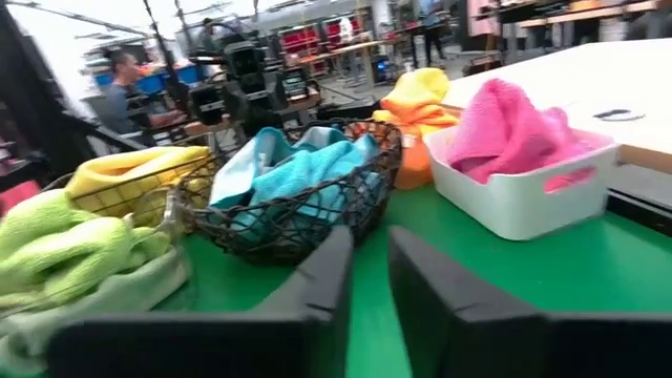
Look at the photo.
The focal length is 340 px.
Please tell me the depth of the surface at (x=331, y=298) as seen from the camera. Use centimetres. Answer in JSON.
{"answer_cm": 6.3}
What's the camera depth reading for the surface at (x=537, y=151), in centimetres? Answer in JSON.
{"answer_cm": 33.2}
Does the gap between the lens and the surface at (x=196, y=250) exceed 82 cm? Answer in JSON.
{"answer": false}
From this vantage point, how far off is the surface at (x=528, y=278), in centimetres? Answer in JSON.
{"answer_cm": 30.6}
